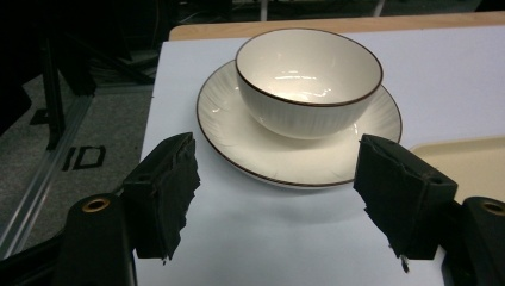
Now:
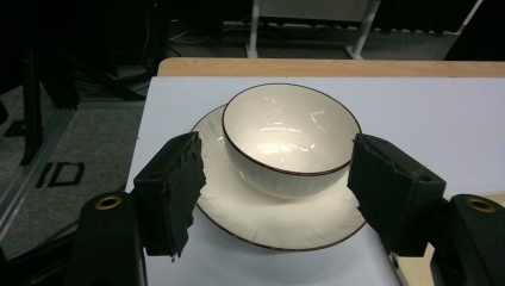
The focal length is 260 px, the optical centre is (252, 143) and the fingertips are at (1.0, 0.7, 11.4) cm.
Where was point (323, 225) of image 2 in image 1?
[342, 167]
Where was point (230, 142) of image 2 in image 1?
[244, 81]
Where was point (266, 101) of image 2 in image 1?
[280, 50]
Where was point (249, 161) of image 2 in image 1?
[264, 96]
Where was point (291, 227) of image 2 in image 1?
[310, 169]
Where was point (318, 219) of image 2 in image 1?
[337, 162]
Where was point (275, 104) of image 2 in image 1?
[290, 51]
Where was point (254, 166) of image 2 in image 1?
[270, 102]
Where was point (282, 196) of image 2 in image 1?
[301, 136]
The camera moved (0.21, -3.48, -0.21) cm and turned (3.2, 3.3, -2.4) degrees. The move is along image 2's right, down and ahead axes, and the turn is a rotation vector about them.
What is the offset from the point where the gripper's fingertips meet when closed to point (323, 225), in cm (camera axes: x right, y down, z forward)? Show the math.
Match in image 1: (342, 167)
Lens distortion: small
With the camera's turn undone = (342, 167) rotated by (-3.2, -3.3, 2.4) degrees = (325, 185)
Shift in y = 185 - 225 = -40 px
Pixels from centre = 185 - 143 = 42 px
Depth = (focal length × move down - pixels from centre × move ahead) / shift = (260 × (-3.48) - 42 × (-0.21)) / (-40) = (-904.8 - (-8.82)) / (-40) = -895.98 / (-40) = 22.4 cm
Right of the camera = (x - centre x) × depth / focal length = (323 - 252) × 22.4 / 260 = 6.1 cm
Down from the camera = (y - centre y) × depth / focal length = (225 - 143) × 22.4 / 260 = 7.1 cm
From the fingertips = (right, down, depth) - fingertips = (6.1, 7.1, 22.4) - (1.0, 0.7, 11.4) = (5.1, 6.4, 11.0) cm
Between the fingers? no
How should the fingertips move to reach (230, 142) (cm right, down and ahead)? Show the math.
Match in image 1: (244, 81)
Lens distortion: small
With the camera's turn undone = (244, 81) rotated by (-3.2, -3.3, 2.4) degrees = (231, 95)
Shift in y = 95 - 142 = -47 px
Pixels from centre = 95 - 143 = -48 px
Depth = (focal length × move down - pixels from centre × move ahead) / shift = (260 × (-3.48) - (-48) × (-0.21)) / (-47) = (-904.8 - 10.08) / (-47) = -914.88 / (-47) = 19.5 cm
Right of the camera = (x - centre x) × depth / focal length = (230 - 252) × 19.5 / 260 = -1.6 cm
Down from the camera = (y - centre y) × depth / focal length = (142 - 143) × 19.5 / 260 = -0.1 cm
From the fingertips = (right, down, depth) - fingertips = (-1.6, -0.1, 19.5) - (1.0, 0.7, 11.4) = (-2.6, -0.8, 8.1) cm
Between the fingers? no
